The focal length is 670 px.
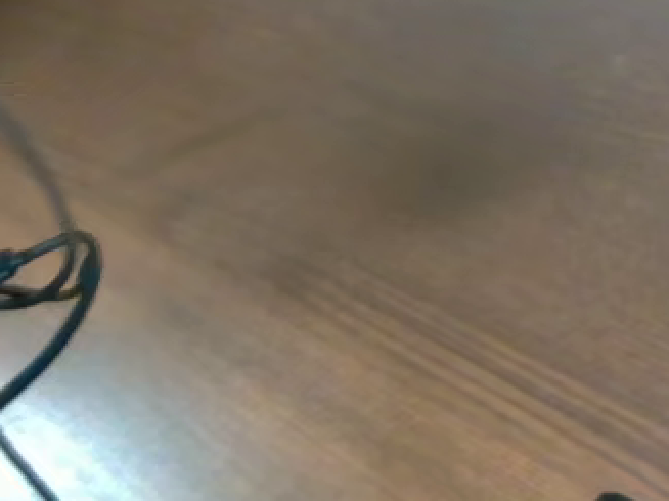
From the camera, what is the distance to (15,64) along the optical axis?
69.0 cm

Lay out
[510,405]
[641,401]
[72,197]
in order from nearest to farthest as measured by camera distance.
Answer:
1. [641,401]
2. [510,405]
3. [72,197]

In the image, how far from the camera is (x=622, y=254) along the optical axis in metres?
0.376

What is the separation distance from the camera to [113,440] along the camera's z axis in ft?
1.490

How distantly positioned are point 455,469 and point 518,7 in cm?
30.8

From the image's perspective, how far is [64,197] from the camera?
1.888ft

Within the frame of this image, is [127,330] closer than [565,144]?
No

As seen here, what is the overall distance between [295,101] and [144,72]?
17.2 centimetres

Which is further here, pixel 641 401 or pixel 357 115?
pixel 357 115

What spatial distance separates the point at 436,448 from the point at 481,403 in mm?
35

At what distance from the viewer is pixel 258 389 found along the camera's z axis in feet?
1.400

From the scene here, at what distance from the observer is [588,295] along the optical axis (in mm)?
374

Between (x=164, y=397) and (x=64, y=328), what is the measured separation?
118mm

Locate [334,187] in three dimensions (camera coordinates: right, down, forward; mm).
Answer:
(-1, -43, 467)

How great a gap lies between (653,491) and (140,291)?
1.180 feet

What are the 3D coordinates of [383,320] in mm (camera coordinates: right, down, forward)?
(30, 44, 413)

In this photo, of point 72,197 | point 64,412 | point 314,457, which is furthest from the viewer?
point 72,197

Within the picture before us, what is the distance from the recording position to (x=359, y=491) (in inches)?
14.82

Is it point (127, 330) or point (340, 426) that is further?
point (127, 330)

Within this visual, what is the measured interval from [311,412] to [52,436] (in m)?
0.213

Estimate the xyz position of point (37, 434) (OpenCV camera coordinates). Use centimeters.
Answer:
(-22.6, 14.0, 48.2)

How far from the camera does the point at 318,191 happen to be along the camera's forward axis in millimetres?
472

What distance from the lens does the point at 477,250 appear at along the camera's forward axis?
40.9cm
